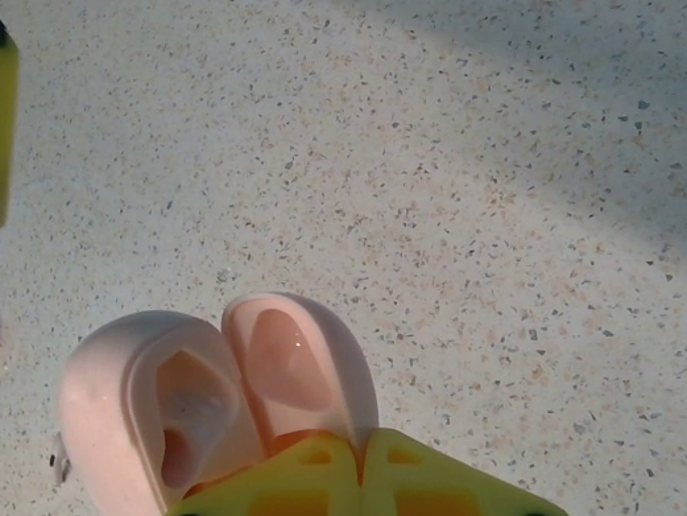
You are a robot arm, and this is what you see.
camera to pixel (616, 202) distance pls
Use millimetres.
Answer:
That's 209mm.
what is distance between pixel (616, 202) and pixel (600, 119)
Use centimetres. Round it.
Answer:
Best guess: 4cm.
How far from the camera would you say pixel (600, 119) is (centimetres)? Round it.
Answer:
That's 22cm.
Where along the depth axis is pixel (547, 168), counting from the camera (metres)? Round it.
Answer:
Pixel (547, 168) sits about 0.22m away.
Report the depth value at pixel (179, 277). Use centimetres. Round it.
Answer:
Close to 30cm.
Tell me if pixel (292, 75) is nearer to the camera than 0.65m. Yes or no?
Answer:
yes
